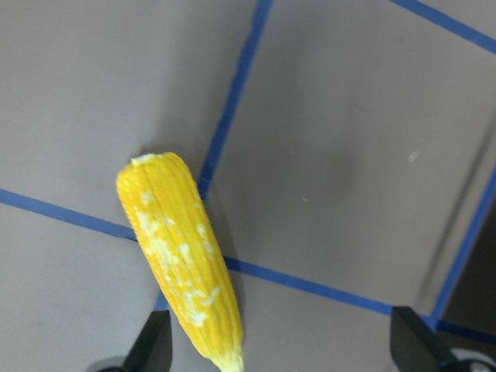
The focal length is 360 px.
Measured at the fingertips, my distance to the corn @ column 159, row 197 is 0.11 m.
